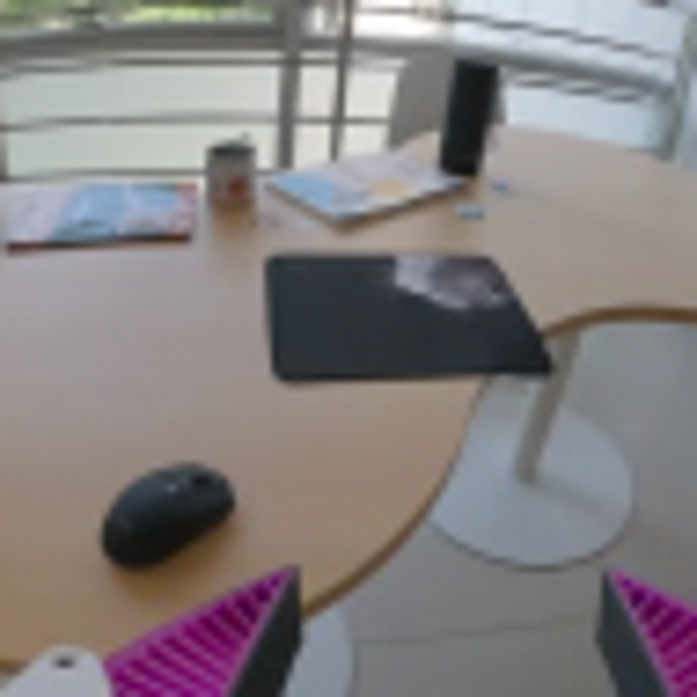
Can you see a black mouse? Yes.
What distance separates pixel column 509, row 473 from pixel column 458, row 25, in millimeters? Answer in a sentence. Going straight from pixel column 509, row 473 to pixel column 458, row 25 covers 1572 millimeters.
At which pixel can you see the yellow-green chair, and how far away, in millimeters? I don't see a yellow-green chair.
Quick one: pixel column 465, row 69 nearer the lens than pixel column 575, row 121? Yes.
